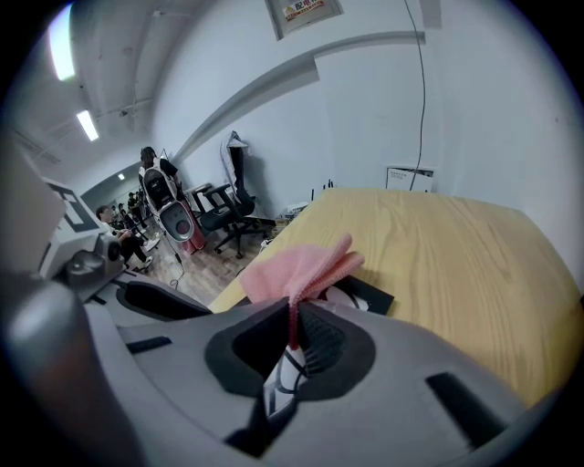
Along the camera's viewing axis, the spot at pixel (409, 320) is 8 centimetres out.
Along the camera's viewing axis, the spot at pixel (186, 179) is 249 centimetres out.
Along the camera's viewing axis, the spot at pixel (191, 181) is 240 centimetres out.
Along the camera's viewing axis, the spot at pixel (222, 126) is 125 centimetres out.
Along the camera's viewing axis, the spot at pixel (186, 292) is 110 centimetres out.
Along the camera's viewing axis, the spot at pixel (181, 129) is 149 centimetres out.
